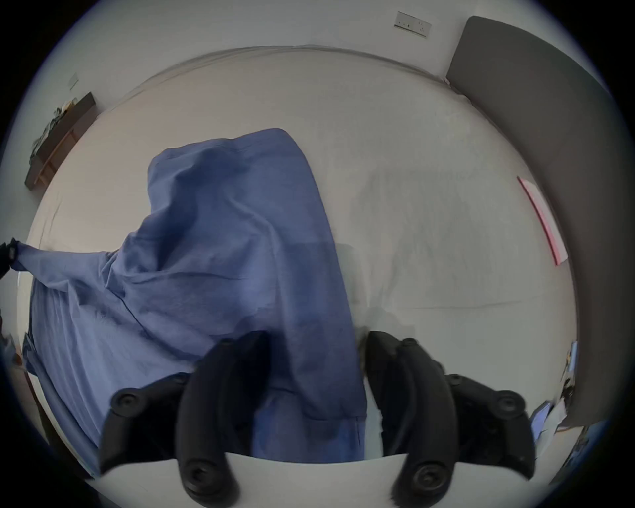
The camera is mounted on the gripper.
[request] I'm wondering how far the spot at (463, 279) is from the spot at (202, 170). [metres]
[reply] About 0.244m
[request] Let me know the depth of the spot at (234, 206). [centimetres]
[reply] About 13.5cm
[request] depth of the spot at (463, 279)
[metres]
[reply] About 0.126m
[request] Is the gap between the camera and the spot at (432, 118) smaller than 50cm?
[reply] Yes
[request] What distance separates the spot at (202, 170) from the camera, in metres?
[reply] About 0.135m
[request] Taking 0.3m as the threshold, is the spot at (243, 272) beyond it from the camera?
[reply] No
